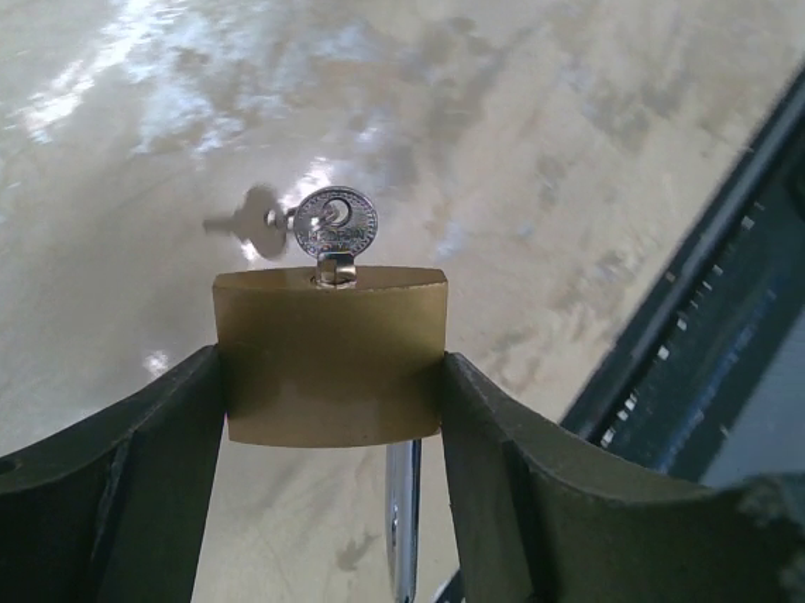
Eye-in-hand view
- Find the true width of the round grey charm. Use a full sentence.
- The true width of the round grey charm is 2.0 centimetres.
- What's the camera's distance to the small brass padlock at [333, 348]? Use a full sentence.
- By my estimate, the small brass padlock at [333, 348] is 13.0 centimetres from the camera.
